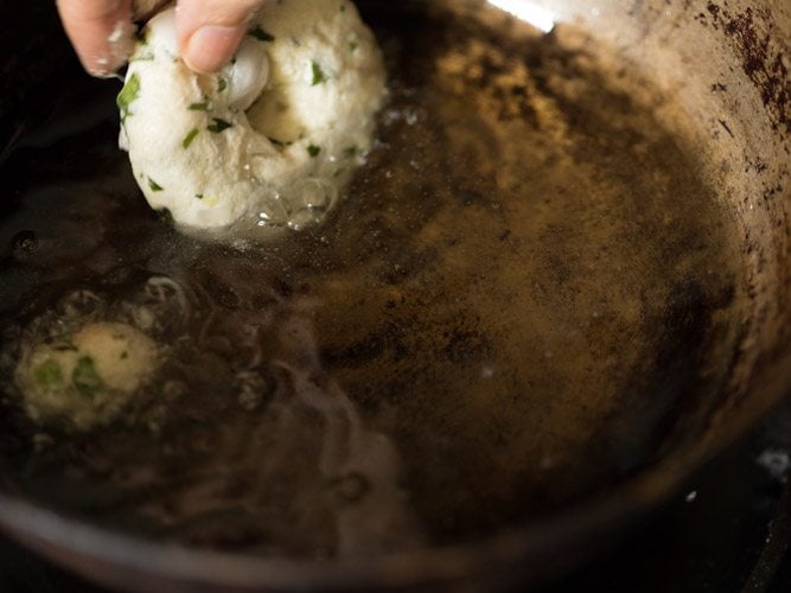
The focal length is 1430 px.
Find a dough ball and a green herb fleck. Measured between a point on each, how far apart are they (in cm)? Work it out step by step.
Dough ball: at (87, 374), depth ≈ 30.7 cm
Green herb fleck: at (128, 95), depth ≈ 31.9 cm
Offset across the image ≈ 6.2 cm
Depth offset = 31.9 - 30.7 = 1.2 cm
Straight-line distance = √(offset across the image² + depth offset²) = √(6.2² + 1.2²) = 6.3 cm
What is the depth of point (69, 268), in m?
0.331
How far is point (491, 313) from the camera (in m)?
0.324
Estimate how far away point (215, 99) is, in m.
0.325
